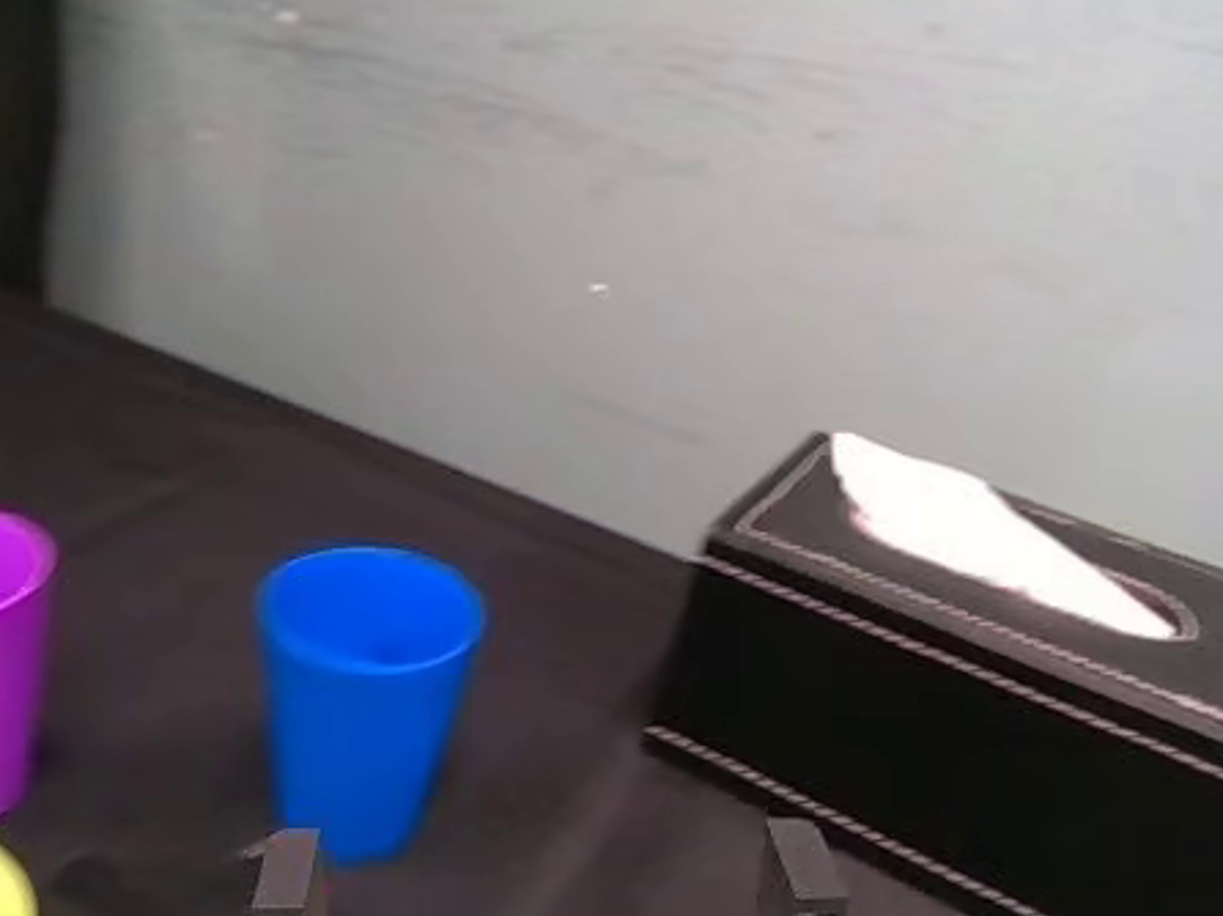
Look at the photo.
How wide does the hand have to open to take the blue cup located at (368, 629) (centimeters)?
5.6 centimeters.
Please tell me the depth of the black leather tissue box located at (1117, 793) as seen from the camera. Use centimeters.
31.1 centimeters.
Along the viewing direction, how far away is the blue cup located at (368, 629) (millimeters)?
350 millimeters.
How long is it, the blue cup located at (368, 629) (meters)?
0.095 meters.
